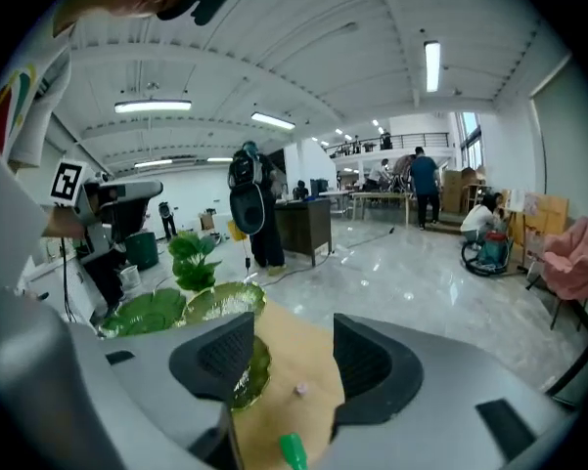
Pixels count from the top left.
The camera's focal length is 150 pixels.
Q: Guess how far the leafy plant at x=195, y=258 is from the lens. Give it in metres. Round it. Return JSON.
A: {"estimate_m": 0.5}
